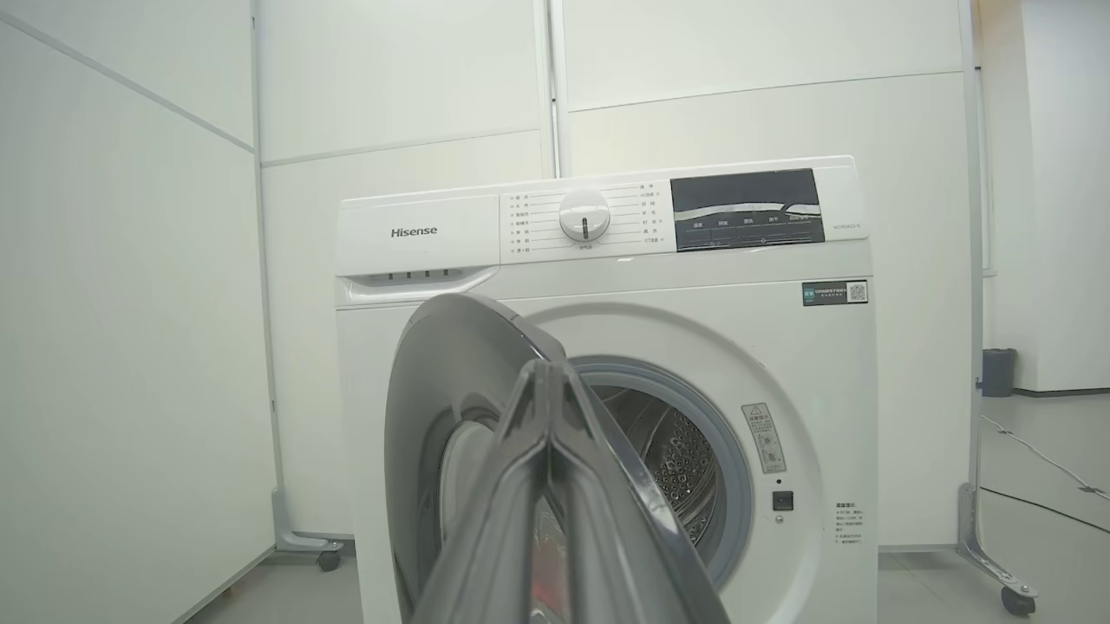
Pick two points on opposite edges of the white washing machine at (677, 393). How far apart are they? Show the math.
Actual size: about 60.3 cm
Endpoints: (344, 401), (876, 389)
Apparent size = sqrt((876 - 344)^2 + (401 - 389)^2) = 532 px
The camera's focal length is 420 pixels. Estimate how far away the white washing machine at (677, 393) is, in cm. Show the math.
Distance = focal length * actual size / apparent size = 420 * 60.3 / 532 = 47.6 cm
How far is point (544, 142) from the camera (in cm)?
104.3
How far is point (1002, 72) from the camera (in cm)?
227.5
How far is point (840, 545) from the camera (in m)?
0.449
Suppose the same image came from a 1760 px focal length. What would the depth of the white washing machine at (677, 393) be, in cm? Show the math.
Distance = focal length * actual size / apparent size = 1760 * 60.3 / 532 = 199.5 cm
